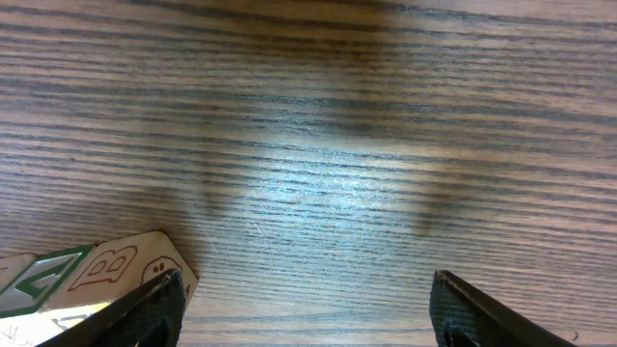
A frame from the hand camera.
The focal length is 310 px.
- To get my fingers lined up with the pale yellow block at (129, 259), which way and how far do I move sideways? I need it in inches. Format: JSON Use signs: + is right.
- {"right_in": -2.3}
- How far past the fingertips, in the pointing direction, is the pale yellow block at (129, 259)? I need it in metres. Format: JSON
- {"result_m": 0.010}
